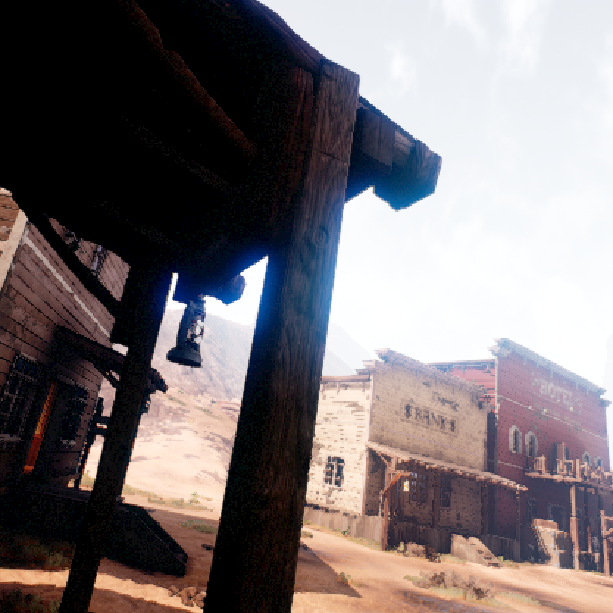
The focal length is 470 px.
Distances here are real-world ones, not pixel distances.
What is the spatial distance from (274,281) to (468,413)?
98.9 ft

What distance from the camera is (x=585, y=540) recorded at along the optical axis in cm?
3058

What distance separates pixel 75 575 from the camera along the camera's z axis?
8.94ft

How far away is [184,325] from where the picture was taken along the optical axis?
2.87 metres

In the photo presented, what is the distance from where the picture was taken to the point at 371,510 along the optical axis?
22869 millimetres

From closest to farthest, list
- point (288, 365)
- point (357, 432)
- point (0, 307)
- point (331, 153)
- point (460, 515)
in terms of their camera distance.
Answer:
point (288, 365)
point (331, 153)
point (0, 307)
point (357, 432)
point (460, 515)

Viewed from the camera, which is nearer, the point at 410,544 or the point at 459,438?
the point at 410,544

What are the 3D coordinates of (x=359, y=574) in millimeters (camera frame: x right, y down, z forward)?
(1352, 7253, 13411)

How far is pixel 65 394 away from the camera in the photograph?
10.9 meters

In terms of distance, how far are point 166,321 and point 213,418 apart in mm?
27150

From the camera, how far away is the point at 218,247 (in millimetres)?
2737

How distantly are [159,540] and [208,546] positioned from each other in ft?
11.7

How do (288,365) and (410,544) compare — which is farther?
(410,544)

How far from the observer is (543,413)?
116 ft

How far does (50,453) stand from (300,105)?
454 inches

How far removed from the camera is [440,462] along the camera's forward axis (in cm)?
2470

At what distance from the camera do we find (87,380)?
1252 centimetres

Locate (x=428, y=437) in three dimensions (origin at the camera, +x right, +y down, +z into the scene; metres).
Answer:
(6.35, 6.94, 26.52)

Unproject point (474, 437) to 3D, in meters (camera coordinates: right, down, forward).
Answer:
(9.57, 7.57, 29.29)

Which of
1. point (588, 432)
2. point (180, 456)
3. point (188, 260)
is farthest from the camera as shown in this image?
point (588, 432)

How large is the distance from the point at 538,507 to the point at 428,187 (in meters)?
36.6

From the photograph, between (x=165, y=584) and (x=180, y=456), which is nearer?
(x=165, y=584)

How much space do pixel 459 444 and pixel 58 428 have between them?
23197 mm
